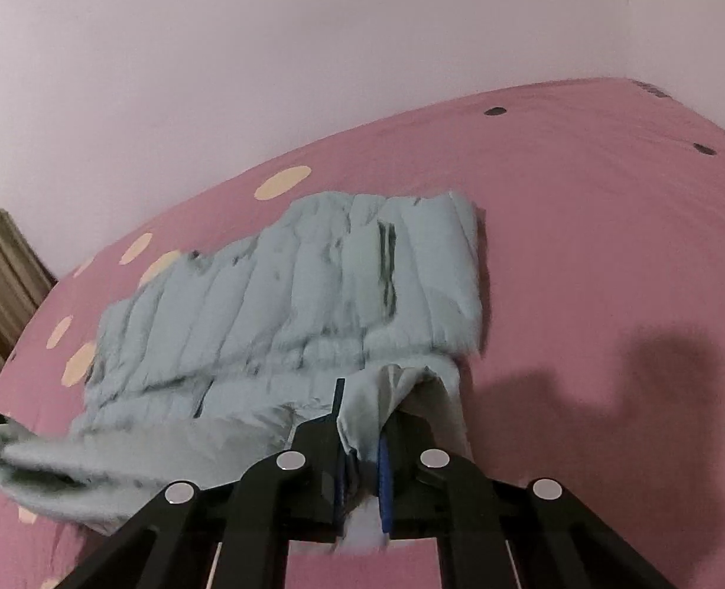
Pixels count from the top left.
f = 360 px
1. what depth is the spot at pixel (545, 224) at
As far as I can tell, the spot at pixel (545, 224) is 12.4 inches from the camera.
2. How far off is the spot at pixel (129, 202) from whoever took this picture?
The spot at pixel (129, 202) appears at a camera distance of 31.5 inches.
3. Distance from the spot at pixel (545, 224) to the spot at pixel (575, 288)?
As the crow flies, the spot at pixel (575, 288) to the spot at pixel (545, 224) is 3.4 inches.
